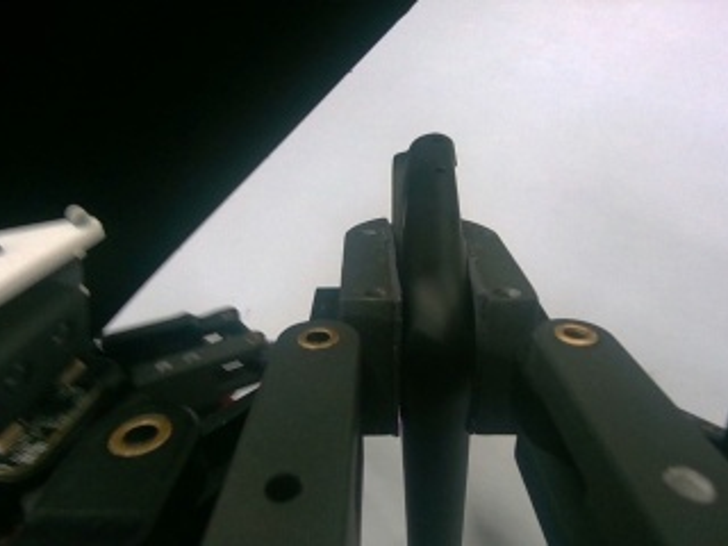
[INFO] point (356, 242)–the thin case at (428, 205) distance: 0.7 in
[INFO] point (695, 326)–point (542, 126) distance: 6.8 in
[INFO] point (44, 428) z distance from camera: 6.1 in
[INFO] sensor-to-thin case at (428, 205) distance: 4.0 in
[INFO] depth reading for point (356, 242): 4.1 in
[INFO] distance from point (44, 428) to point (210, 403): 2.0 in
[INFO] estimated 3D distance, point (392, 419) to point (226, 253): 15.2 in
